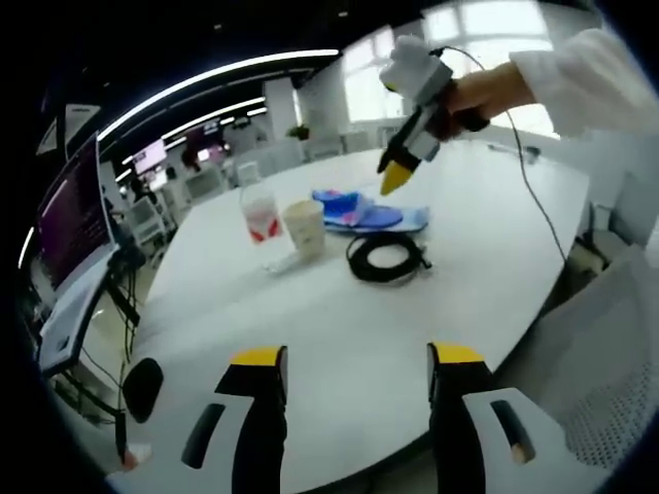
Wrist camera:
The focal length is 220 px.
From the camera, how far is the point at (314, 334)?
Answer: It's roughly 23.8 cm from the lens.
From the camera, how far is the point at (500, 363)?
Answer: It's roughly 16.4 cm from the lens.
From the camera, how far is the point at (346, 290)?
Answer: It's roughly 29.2 cm from the lens.
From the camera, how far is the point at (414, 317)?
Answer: It's roughly 23.9 cm from the lens.
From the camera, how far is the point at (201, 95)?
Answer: It's roughly 306.9 cm from the lens.
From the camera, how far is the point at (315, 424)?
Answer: It's roughly 15.0 cm from the lens.
